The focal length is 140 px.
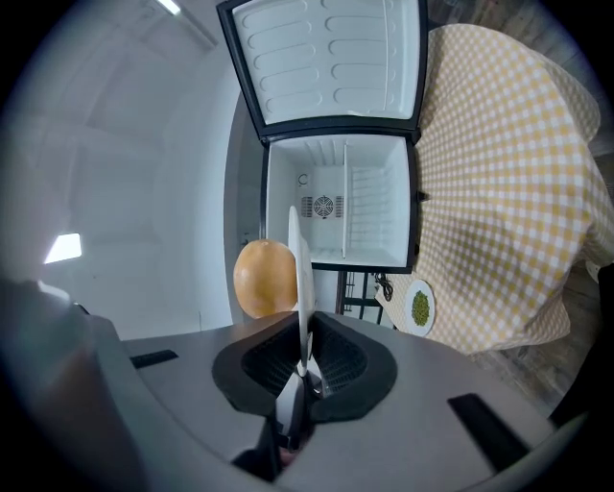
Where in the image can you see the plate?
(299,280)

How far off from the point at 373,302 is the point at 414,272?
98.3 centimetres

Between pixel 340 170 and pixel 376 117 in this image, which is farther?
pixel 340 170

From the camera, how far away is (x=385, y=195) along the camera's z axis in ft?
1.736

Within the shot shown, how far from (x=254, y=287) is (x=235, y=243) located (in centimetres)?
168.3

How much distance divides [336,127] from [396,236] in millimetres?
371

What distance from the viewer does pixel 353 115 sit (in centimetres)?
29.2

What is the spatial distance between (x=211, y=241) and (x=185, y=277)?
2.633ft

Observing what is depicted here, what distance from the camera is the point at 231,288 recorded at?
5.087ft

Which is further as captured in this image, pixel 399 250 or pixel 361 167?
pixel 361 167

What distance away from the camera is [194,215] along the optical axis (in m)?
1.491

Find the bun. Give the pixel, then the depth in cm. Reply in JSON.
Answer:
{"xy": [265, 278], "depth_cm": 11.3}

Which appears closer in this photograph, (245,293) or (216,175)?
(245,293)

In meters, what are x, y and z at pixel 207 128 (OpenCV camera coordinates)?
(-1.281, -1.472, 1.345)

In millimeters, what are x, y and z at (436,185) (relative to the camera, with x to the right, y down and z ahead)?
(317, -142, 276)

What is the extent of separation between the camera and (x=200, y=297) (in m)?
1.630

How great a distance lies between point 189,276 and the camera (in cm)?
162.1

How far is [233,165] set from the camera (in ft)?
4.672

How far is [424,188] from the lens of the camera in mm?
330
